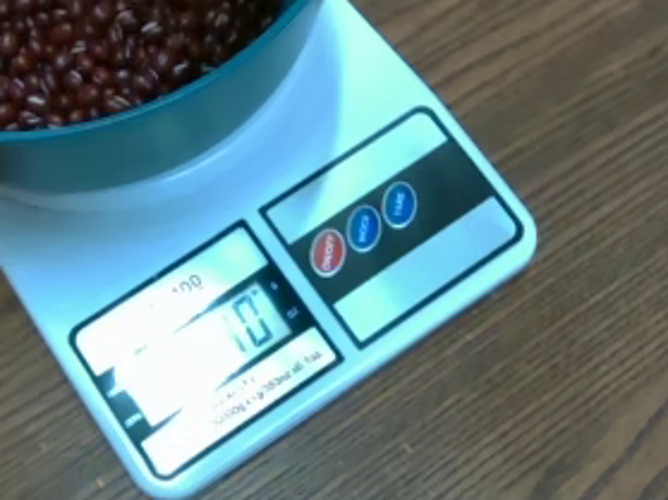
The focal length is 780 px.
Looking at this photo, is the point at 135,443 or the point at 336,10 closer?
the point at 135,443

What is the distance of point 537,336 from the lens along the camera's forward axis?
26.4 cm

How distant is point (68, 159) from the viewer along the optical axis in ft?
0.616

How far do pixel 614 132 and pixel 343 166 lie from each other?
103 mm

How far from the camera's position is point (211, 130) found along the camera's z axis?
0.213 metres

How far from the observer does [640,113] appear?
0.301 metres

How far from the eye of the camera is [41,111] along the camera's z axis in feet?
0.730

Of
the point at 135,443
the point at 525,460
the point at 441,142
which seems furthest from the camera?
the point at 441,142

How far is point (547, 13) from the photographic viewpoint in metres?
0.317

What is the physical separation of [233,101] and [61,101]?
0.196ft

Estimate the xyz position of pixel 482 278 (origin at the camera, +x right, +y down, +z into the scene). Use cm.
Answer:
(4.7, 1.0, 25.8)

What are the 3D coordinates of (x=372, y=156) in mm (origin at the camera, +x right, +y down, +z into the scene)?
(12, -30, 265)

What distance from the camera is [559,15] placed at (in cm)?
31.8

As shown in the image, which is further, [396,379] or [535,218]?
[535,218]

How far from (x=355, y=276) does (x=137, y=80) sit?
9.0cm

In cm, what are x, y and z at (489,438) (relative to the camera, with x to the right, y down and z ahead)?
(4.8, 6.0, 25.0)

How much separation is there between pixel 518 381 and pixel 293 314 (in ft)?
0.251

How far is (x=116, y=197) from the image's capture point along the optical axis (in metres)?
0.254

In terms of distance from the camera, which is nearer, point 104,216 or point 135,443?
point 135,443

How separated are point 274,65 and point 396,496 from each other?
0.134 meters

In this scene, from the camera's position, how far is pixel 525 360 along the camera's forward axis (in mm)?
261

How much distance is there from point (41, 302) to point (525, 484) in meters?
0.162

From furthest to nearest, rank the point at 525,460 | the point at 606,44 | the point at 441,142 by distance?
the point at 606,44 > the point at 441,142 > the point at 525,460
